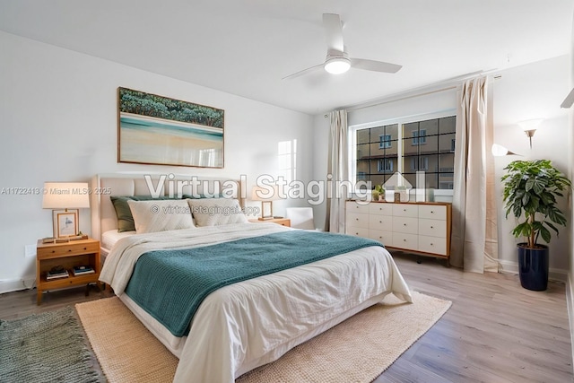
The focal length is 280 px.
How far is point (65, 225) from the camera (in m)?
2.95
